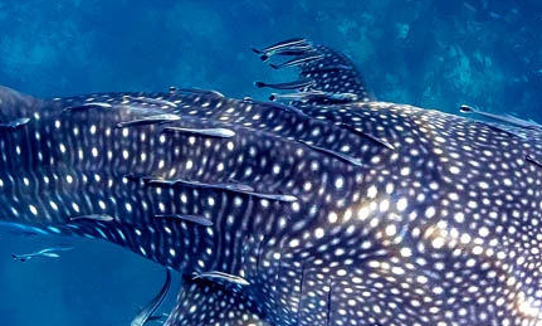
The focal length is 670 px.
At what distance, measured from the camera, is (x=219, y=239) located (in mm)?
5087

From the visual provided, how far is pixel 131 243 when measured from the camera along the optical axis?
19.1 feet

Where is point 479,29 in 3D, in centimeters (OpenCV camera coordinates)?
(509, -321, 1689)

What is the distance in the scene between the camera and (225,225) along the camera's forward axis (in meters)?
5.01

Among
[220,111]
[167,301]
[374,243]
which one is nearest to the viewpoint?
[374,243]

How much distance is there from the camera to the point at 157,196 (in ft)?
17.1

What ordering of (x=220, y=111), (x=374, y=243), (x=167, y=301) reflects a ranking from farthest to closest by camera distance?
1. (x=167, y=301)
2. (x=220, y=111)
3. (x=374, y=243)

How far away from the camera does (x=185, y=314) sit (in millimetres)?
5464

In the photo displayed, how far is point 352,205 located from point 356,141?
0.51 meters

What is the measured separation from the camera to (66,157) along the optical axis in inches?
217

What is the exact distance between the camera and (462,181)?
4.55 m

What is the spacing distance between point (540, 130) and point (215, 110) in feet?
8.19

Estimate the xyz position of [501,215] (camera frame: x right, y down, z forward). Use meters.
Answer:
(1.52, 0.36, 4.42)

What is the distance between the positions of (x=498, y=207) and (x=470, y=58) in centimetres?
1302

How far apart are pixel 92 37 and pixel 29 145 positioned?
12769 millimetres

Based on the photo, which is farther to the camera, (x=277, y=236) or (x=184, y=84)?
(x=184, y=84)

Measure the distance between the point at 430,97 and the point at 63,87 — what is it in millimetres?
9162

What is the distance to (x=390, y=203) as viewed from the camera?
4542 millimetres

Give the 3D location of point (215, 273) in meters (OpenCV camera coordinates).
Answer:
(-0.43, 0.86, 5.10)

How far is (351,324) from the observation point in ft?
15.0

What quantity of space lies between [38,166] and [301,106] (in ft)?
7.49

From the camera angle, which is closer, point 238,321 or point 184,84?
point 238,321

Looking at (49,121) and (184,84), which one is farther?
(184,84)
